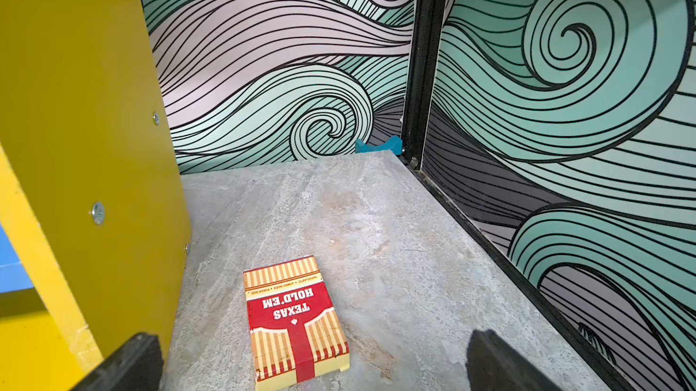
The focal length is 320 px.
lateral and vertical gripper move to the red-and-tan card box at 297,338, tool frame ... left: 0.8 cm / down: 11.6 cm
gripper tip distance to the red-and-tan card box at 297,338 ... 14.6 cm
